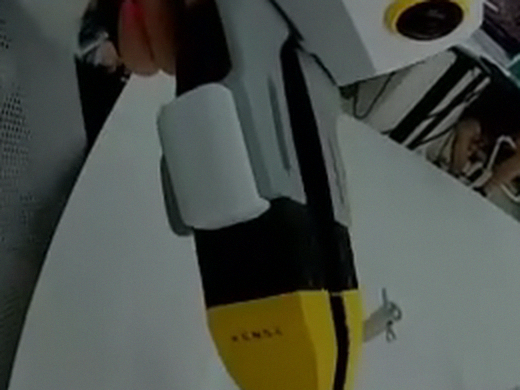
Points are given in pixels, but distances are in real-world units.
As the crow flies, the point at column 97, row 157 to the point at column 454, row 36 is 10.0 inches.
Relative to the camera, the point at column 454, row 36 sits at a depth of 4.9 inches.
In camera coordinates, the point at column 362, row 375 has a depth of 10.7 inches.
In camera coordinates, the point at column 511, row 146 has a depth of 77.4 inches.
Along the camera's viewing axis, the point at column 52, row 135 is 10.1 inches out.
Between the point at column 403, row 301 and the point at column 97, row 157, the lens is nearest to the point at column 97, row 157.
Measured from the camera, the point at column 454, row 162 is 84.1 inches away.
